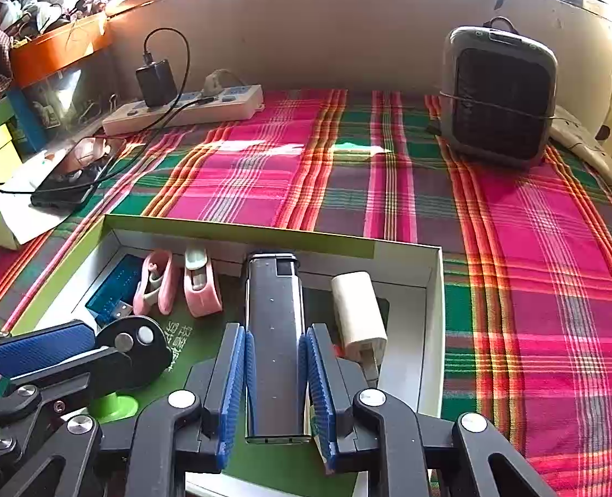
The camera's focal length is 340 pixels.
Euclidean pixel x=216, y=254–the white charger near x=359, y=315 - 11.1 centimeters
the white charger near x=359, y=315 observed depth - 15.2 centimeters
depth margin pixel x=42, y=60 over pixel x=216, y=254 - 15.6 centimeters
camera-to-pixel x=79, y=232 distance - 27.4 centimeters
